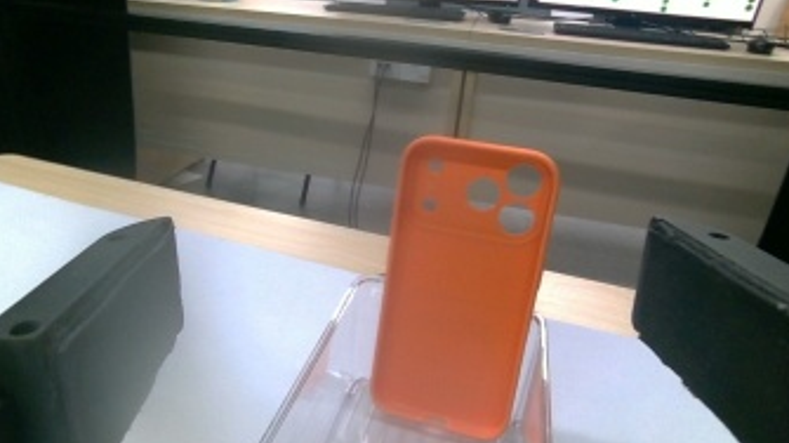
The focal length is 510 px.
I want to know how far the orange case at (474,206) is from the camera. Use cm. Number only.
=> 25.0
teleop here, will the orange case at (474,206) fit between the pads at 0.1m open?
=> yes
